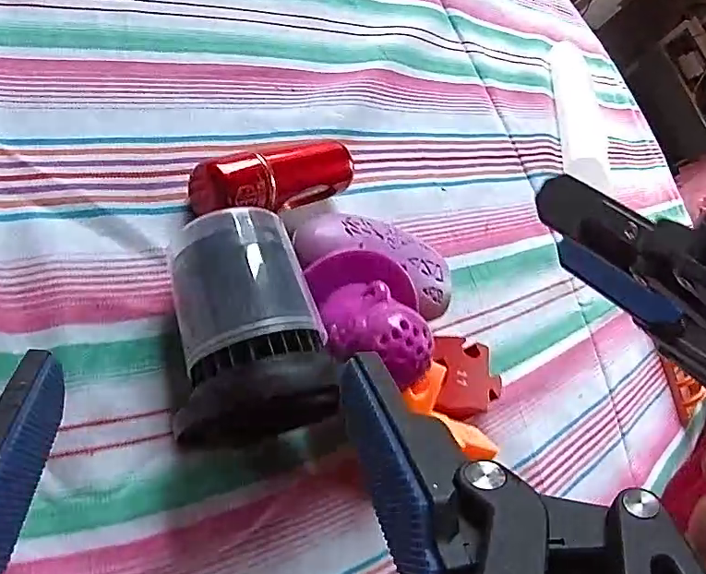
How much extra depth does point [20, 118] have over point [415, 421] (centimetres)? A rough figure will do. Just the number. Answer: 7
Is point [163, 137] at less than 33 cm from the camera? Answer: yep
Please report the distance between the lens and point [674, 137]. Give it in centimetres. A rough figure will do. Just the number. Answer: 222
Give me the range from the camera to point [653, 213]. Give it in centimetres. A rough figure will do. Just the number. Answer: 50
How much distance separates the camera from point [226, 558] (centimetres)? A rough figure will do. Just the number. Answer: 17
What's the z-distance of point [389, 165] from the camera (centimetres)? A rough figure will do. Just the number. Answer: 28
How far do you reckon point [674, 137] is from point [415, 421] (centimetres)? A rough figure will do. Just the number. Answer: 266
